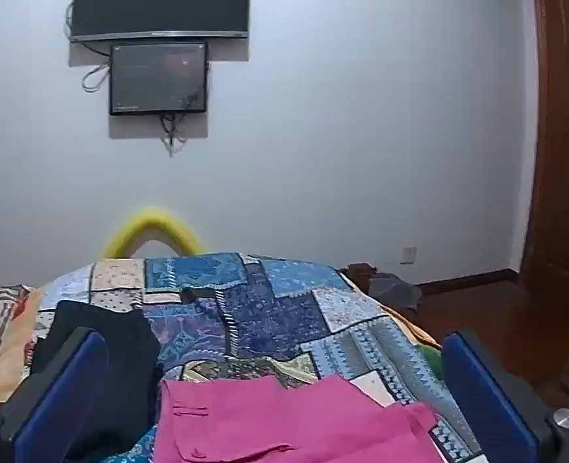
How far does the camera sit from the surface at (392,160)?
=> Roughly 1886 millimeters.
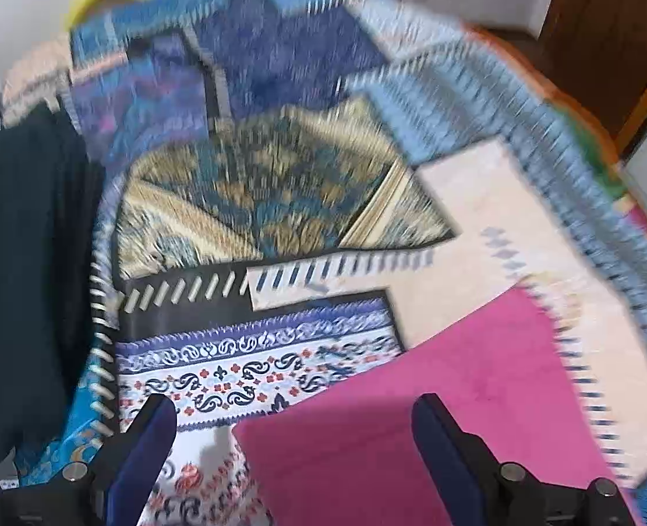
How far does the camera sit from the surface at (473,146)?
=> Roughly 297 millimeters.
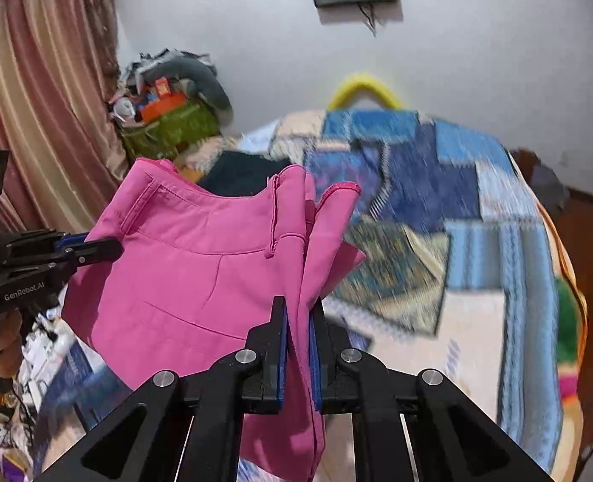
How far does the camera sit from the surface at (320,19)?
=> Roughly 964 millimeters.
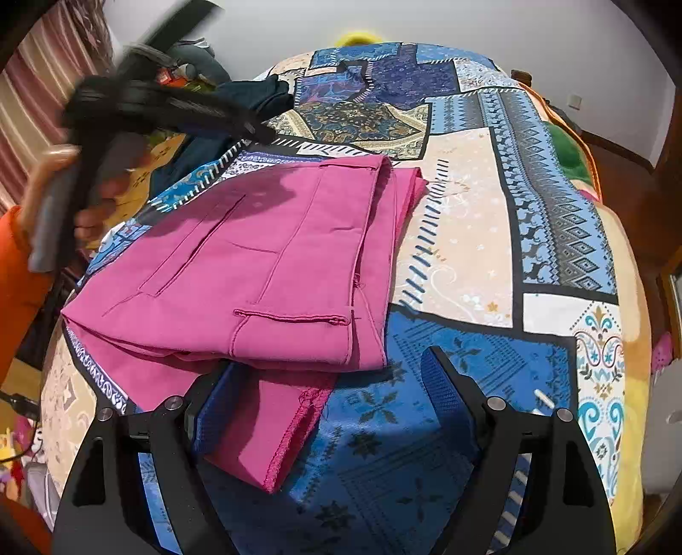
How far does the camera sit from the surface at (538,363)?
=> Roughly 100 millimeters.
